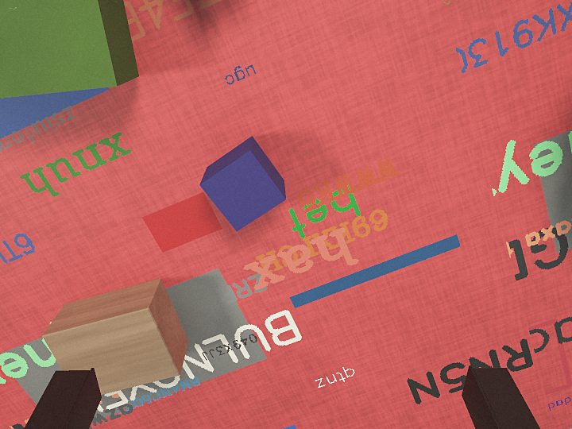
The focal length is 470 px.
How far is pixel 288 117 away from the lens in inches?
10.00

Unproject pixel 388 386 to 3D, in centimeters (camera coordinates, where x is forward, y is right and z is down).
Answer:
(32.7, 7.0, 11.9)

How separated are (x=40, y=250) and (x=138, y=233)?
59mm

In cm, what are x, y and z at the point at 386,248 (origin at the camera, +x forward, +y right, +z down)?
(28.6, 6.1, 2.0)

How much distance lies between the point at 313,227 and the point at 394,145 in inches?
2.58

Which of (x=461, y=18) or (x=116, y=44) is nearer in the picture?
(x=116, y=44)

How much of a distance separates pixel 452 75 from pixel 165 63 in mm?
149

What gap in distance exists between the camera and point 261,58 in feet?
0.794

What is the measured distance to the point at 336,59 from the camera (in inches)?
9.59

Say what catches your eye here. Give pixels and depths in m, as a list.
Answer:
- cube (244, 184): 0.235 m
- block (120, 337): 0.265 m

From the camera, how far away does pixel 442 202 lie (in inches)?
10.86

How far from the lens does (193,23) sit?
0.235 metres

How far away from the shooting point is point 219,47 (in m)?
0.239

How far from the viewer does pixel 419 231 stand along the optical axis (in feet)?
0.927

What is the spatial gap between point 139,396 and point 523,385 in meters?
0.266

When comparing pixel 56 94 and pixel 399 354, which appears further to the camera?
pixel 399 354

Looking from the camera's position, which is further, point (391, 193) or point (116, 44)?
point (391, 193)

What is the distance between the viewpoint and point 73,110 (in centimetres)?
24.9
